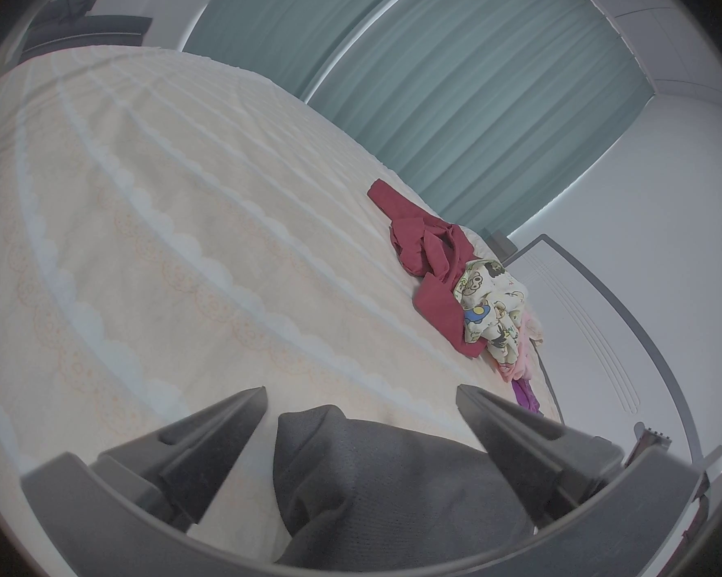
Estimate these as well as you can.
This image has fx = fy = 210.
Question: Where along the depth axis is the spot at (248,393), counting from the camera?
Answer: 8.4 cm.

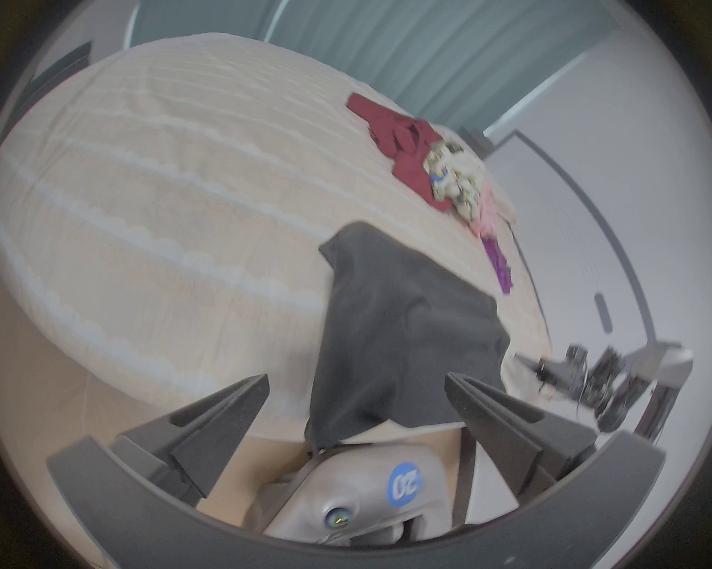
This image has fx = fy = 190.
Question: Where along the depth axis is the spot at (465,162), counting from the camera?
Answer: 35.7 cm.

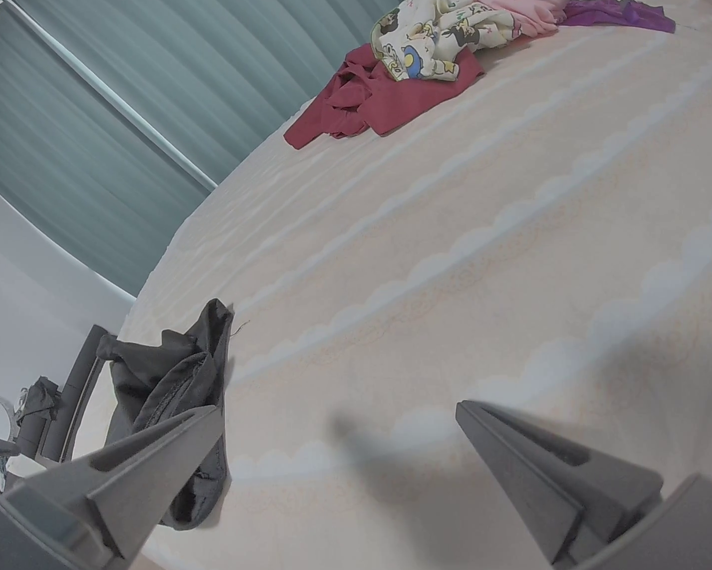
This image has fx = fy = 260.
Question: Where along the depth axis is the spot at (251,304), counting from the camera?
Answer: 23.9 cm.

